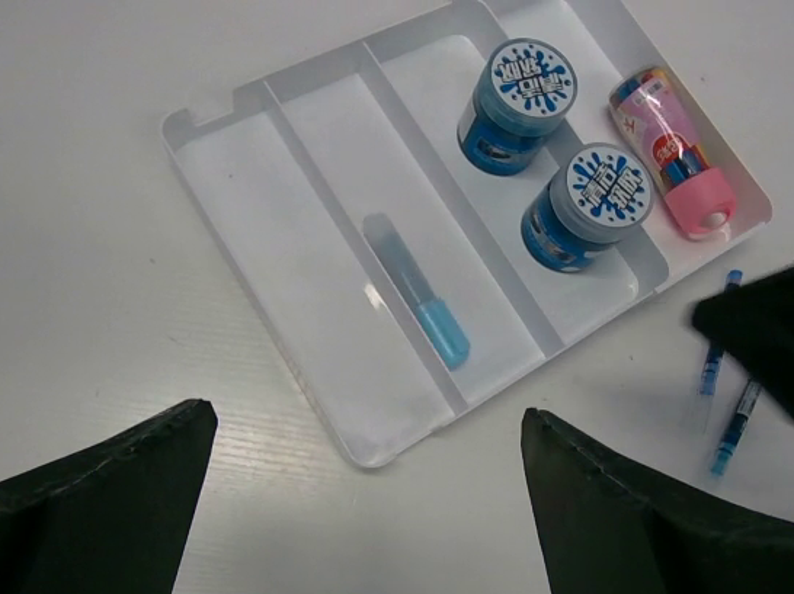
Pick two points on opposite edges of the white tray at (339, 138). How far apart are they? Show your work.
True size: about 27.0 cm
Edge pixels: (373, 35), (568, 346)
Apparent size = sqrt((568 - 373)^2 + (346 - 35)^2) = 367 px
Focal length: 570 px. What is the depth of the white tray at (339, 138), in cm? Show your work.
Depth = focal length * true size / apparent size = 570 * 27.0 / 367 = 41.9 cm
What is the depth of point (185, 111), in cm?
38.4
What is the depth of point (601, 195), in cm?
36.2
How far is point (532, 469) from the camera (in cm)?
13.7
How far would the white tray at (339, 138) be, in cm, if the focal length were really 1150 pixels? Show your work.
Depth = focal length * true size / apparent size = 1150 * 27.0 / 367 = 84.6 cm
